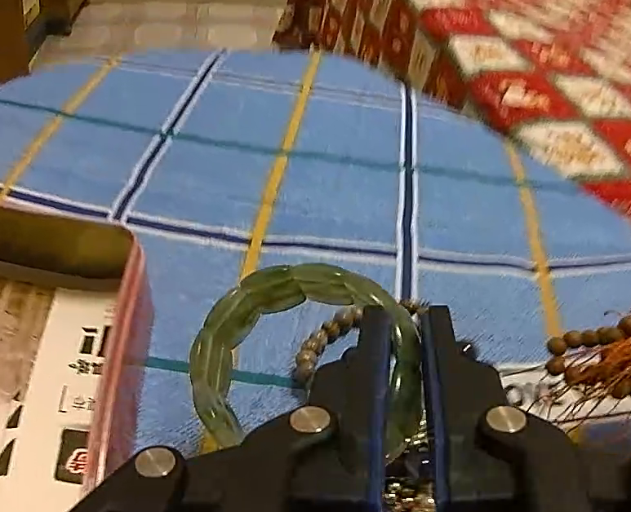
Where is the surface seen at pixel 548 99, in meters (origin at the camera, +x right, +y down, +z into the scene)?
(0.236, -0.158, 0.456)

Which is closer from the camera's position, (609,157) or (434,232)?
(434,232)

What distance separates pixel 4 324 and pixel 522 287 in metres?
0.264

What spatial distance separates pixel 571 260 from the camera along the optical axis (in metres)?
0.267

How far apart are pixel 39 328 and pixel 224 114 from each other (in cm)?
19.2

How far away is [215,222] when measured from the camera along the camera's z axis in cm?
26.7

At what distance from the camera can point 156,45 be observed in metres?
1.642

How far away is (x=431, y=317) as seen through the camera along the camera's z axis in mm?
112

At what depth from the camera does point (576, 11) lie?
77.4 centimetres

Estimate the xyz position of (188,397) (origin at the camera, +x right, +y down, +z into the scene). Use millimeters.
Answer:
(-54, 60, 202)

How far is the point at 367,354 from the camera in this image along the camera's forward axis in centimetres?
10.2

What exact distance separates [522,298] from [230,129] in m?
0.209

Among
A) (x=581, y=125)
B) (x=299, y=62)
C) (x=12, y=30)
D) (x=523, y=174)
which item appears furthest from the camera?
(x=12, y=30)

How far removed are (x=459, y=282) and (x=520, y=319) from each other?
0.124 feet

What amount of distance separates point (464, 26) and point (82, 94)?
1.549 feet

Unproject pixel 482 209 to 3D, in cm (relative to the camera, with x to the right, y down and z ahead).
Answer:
(10.1, -2.8, 29.3)

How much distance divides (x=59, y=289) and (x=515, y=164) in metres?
0.300

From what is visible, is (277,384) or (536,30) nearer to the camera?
(277,384)

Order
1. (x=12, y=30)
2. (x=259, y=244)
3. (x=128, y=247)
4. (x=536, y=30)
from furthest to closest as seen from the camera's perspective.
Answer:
(x=12, y=30) > (x=536, y=30) > (x=259, y=244) > (x=128, y=247)

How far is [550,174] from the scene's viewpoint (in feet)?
1.080

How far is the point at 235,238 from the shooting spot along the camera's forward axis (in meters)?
0.262

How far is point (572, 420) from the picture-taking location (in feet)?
0.669

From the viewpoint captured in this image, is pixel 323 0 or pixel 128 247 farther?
pixel 323 0
